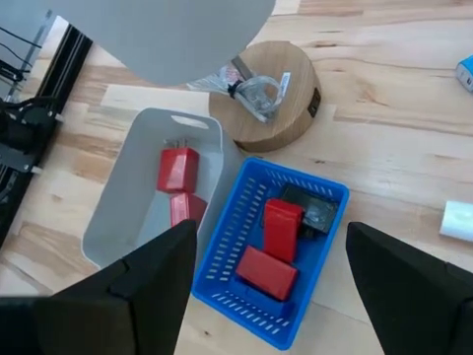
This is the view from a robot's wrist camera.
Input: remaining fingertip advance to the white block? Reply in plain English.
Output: 13.8 cm in the pointing direction.
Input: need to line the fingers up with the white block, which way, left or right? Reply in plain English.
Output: right
